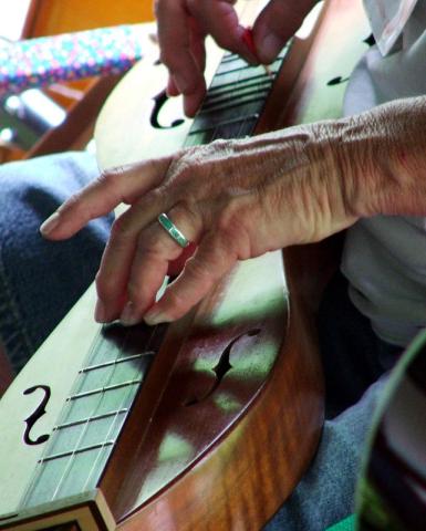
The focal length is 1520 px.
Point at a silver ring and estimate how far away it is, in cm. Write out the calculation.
Location: (173, 230)
Edge pixels: (159, 215), (186, 246)
Size in the image = √((186 - 159)² + (246 - 215)²) = 41 px
Physical size ≈ 2.2 cm
Depth = focal length × physical size / size in the image = 1520 × 2.2 / 41 = 81.6 cm
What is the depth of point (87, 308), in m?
0.93
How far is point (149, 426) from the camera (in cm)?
78.9
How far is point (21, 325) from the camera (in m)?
1.06
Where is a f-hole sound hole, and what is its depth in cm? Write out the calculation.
Location: (221, 367)
Edge pixels: (194, 405), (252, 329)
Size in the image = √((252 - 194)² + (405 - 329)²) = 96 px
Physical size ≈ 5.2 cm
Depth = focal length × physical size / size in the image = 1520 × 5.2 / 96 = 82.3 cm
